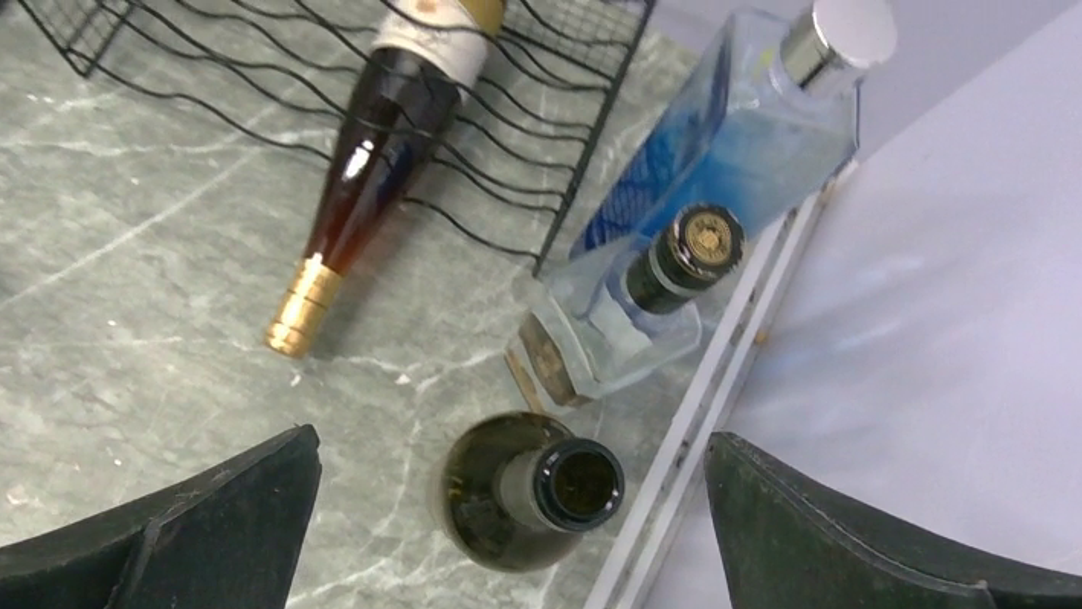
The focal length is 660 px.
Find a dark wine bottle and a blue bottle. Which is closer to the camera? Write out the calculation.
Dark wine bottle: at (528, 489), depth ~ 20.8 cm
Blue bottle: at (753, 138), depth ~ 26.5 cm
Comparison: 20.8 < 26.5
Answer: dark wine bottle
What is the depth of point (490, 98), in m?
0.540
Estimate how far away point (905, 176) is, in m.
0.513
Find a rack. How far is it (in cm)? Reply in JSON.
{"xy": [249, 60], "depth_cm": 50.9}
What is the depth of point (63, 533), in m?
0.087
